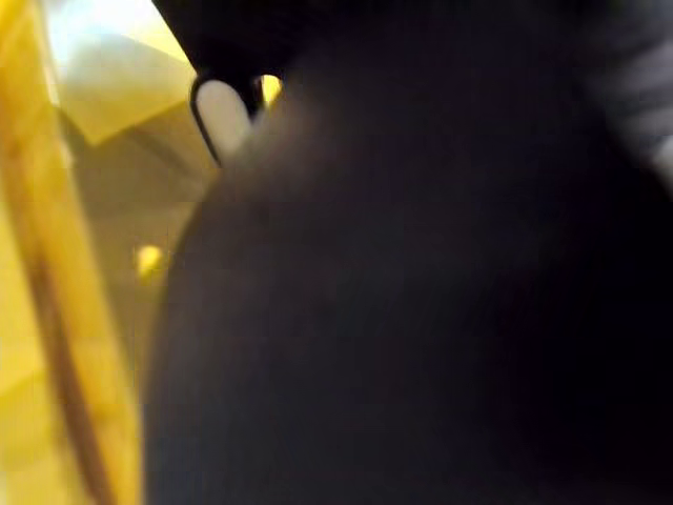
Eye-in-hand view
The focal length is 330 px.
**What's the z-distance of the surface at (359, 204) from the camera?
1. 6.3 centimetres 2. 11.3 centimetres**
1

**What's the z-distance of the surface at (431, 424) from the camera?
1. 10.0 centimetres 2. 5.2 centimetres**
2

**What's the z-distance of the surface at (372, 395) from the camera?
1. 10.0 centimetres 2. 5.7 centimetres**
2

